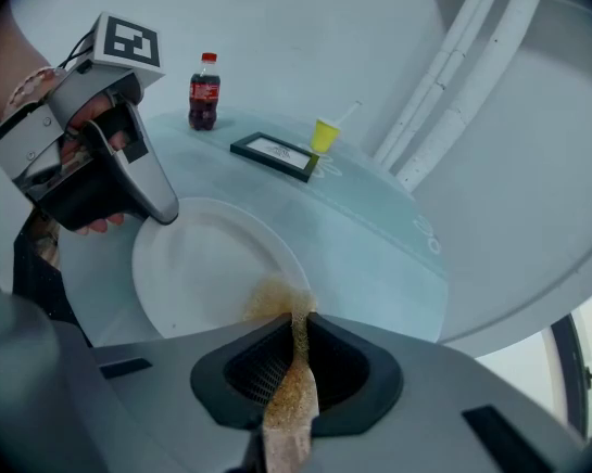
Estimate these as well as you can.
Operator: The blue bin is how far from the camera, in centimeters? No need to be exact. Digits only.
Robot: Not in frame.
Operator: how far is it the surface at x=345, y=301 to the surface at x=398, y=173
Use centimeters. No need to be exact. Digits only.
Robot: 55
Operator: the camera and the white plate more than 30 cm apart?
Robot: No.
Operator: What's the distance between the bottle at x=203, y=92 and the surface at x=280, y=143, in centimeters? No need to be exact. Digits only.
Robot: 19
